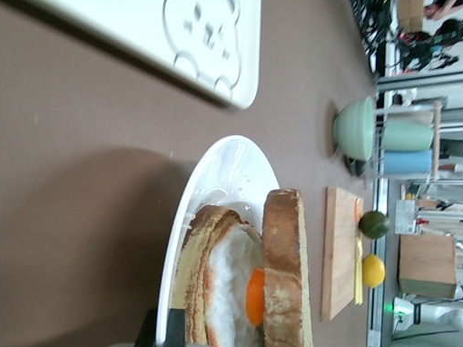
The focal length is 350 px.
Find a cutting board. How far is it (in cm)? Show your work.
Position in the image: (339, 258)
Edges: (339, 310), (344, 190)
Span in pixels = √((344 − 339)² + (310 − 190)²) = 120 px
True span ≈ 23.9 cm
Depth = focal length × true span ÷ span in pixels = 350 × 23.9 ÷ 120 = 69.7 cm
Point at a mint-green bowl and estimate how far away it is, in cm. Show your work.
Position in the image: (353, 128)
Edges: (354, 102), (354, 158)
Span in pixels = 158 − 102 = 56 px
True span ≈ 10.5 cm
Depth = focal length × true span ÷ span in pixels = 350 × 10.5 ÷ 56 = 65.6 cm
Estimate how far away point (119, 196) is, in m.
0.206
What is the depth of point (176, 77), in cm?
25.0
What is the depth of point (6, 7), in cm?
14.9
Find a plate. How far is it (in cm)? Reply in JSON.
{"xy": [232, 176], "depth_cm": 22.3}
